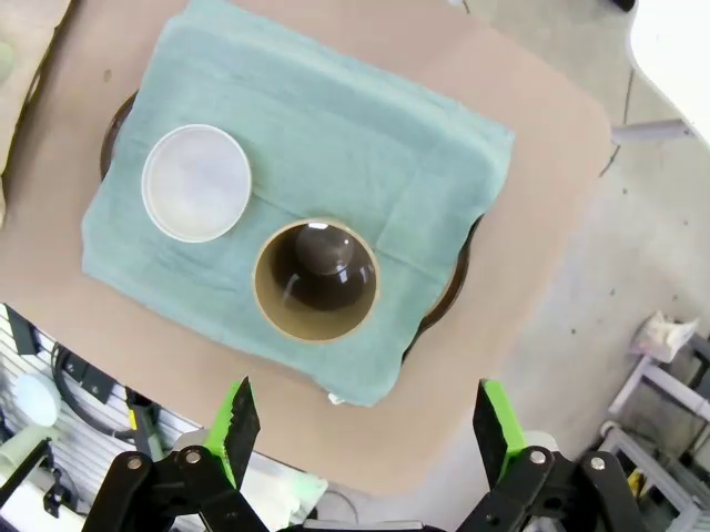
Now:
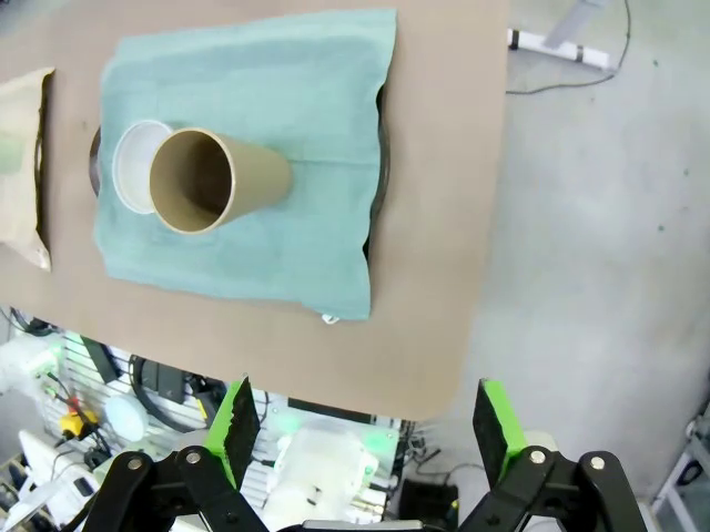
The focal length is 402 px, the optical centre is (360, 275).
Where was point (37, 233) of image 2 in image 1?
[2, 178]
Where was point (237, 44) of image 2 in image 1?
[352, 89]
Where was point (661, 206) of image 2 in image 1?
[580, 315]
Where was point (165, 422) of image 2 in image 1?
[78, 413]
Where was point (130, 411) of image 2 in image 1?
[43, 393]
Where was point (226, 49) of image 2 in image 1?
[337, 87]
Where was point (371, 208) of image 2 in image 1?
[421, 321]
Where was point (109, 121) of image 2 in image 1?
[151, 90]
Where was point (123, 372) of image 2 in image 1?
[44, 350]
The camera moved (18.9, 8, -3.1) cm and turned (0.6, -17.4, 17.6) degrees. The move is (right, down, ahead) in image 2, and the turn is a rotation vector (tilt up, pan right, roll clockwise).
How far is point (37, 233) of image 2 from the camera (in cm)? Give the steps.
Same point in image 1: (2, 178)
Lens distortion: too large to triangulate
Depth ≈ 52.3 cm
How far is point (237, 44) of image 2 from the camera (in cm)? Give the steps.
Same point in image 1: (352, 89)
Lens distortion: too large to triangulate
Depth ≈ 39.8 cm
